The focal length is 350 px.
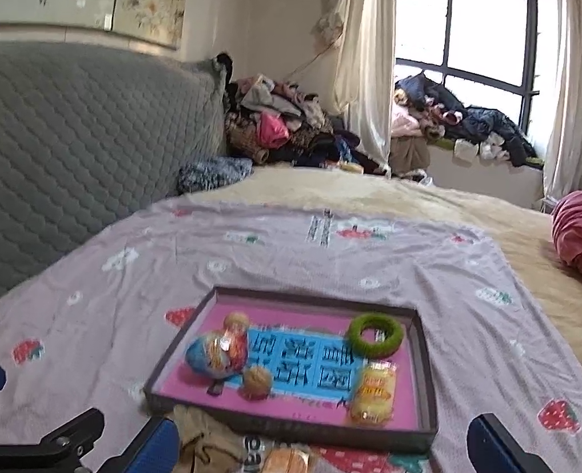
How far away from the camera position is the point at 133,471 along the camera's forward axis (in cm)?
7.0

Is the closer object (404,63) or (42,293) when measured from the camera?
(42,293)

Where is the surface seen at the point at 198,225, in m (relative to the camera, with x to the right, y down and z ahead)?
(-0.221, -0.032, 0.829)

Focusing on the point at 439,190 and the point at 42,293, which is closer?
the point at 42,293

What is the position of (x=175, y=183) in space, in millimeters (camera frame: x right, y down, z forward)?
(-446, -218, 1308)

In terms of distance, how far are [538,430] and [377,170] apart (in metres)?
2.082

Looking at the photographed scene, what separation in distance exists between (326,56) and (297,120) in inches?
36.10

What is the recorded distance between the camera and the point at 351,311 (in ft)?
1.614

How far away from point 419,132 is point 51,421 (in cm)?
278.8

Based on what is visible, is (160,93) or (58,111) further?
(160,93)

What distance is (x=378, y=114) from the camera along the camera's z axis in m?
2.446

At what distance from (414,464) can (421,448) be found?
1.9 cm

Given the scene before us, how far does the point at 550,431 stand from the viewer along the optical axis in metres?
0.266

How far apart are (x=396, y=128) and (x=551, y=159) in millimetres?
1328

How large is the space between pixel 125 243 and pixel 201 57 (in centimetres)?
163.7

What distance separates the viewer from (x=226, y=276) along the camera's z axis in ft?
1.964

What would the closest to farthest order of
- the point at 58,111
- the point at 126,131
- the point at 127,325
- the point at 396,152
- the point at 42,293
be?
1. the point at 127,325
2. the point at 42,293
3. the point at 58,111
4. the point at 126,131
5. the point at 396,152

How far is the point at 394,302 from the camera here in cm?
52.4

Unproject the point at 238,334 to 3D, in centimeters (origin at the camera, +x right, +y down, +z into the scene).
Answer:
(-6.1, 11.0, 39.0)

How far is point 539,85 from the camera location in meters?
2.583

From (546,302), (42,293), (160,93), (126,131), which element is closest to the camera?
(42,293)

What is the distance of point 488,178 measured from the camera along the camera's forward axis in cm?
258.2

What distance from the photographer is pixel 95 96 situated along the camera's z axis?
870 millimetres
